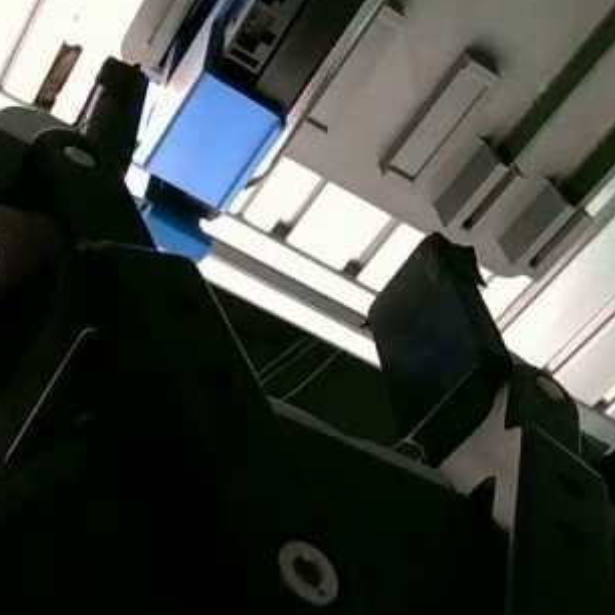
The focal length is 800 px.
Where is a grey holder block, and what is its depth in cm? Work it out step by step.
Location: (459, 101)
Opposite edges: (399, 174), (483, 67)
Span in the image = √((483 - 399)² + (174 - 67)²) = 136 px
Real span ≈ 5.3 cm
Distance = focal length · real span / span in the image = 800 · 5.3 / 136 = 31.2 cm
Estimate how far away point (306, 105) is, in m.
0.179
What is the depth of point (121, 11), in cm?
31.6
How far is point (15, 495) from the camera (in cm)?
6.9
